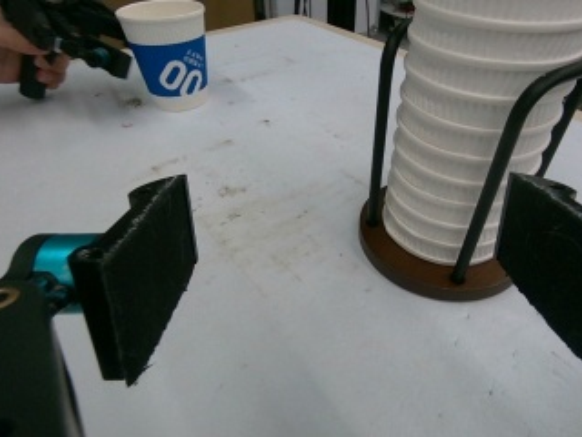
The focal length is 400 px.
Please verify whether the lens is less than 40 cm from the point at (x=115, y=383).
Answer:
Yes.
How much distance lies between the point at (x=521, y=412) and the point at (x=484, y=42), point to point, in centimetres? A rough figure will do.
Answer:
16 cm.
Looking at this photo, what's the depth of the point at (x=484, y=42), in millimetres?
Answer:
150 mm.
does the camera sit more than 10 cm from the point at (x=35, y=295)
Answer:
No.
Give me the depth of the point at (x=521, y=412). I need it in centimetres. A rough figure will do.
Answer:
17 cm.
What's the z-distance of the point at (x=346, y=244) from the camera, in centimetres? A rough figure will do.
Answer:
26 cm.
